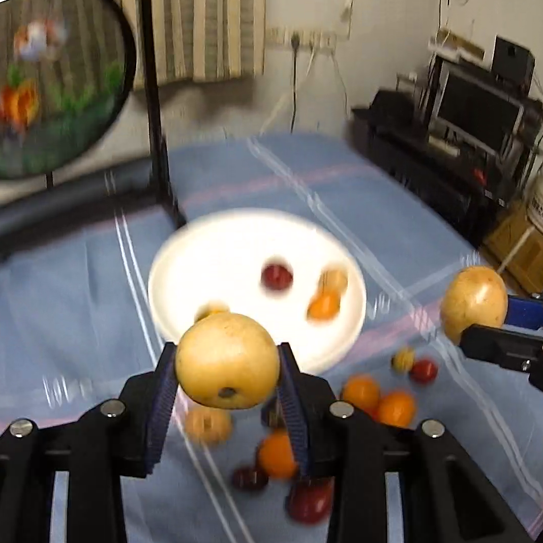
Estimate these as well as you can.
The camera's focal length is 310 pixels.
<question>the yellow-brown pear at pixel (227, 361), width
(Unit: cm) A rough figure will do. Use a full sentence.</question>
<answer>Width-wise, the yellow-brown pear at pixel (227, 361) comes in at 4 cm.</answer>
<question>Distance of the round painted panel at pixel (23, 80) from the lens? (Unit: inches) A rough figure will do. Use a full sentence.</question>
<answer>From where the picture was taken, the round painted panel at pixel (23, 80) is about 11 in away.</answer>
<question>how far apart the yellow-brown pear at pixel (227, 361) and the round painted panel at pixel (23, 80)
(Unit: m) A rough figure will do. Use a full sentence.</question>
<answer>The vector from the yellow-brown pear at pixel (227, 361) to the round painted panel at pixel (23, 80) has a length of 0.41 m.</answer>
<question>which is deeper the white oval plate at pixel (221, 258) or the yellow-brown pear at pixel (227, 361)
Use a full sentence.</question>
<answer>In this photo, of the white oval plate at pixel (221, 258) and the yellow-brown pear at pixel (227, 361), the more distant one is the white oval plate.</answer>
